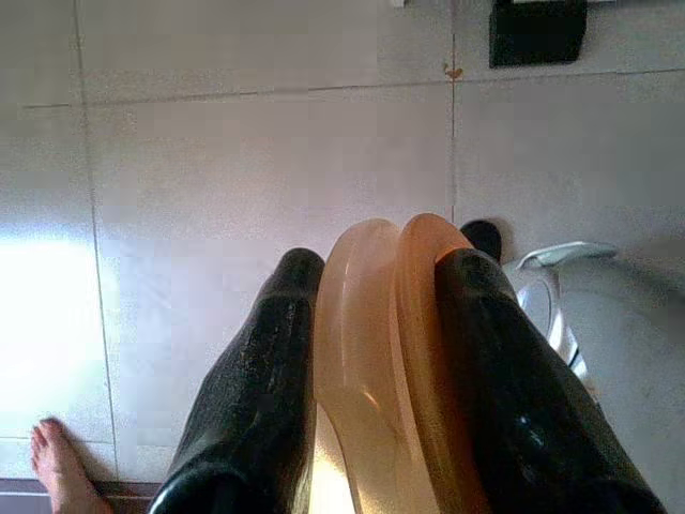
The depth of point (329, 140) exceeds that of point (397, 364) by fifty-three centimetres.
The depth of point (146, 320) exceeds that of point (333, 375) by sixty-two centimetres.
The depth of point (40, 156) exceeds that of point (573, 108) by ten centimetres.
